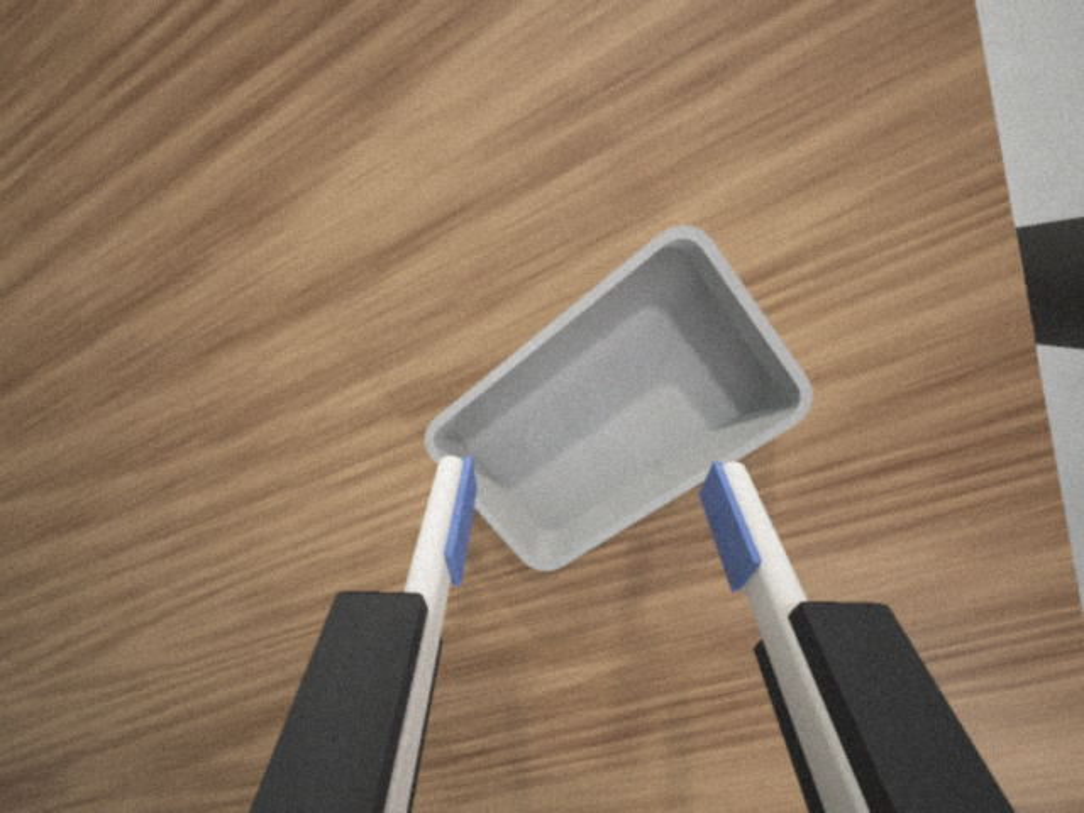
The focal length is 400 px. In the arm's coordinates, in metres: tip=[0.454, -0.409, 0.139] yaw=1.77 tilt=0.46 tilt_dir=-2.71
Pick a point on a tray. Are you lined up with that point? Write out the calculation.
Tray: pixel (624, 402)
Spot straight below the gripper: (590, 416)
Offset right in the image ≈ 0.015 m
Offset up in the image ≈ 0.007 m
Image right, in the arm's axes = (cos(yaw), sin(yaw)) = (cos(1.77), sin(1.77)) = (-0.198, 0.980)
Image up, in the arm's axes = (-sin(yaw), cos(yaw)) = (-0.980, -0.198)
Move = offset right × image right + offset up × image up = 0.015 × (-0.198, 0.980) + 0.007 × (-0.980, -0.198) = (-0.010, 0.013) m
Target = tip + move = (0.454, -0.409) + (-0.010, 0.013) = (0.444, -0.396) m
Length of the move = √((-0.010)² + 0.013²) = 0.016 m
Lined up (within 0.02 m)? 0.016 < 0.02, so yes
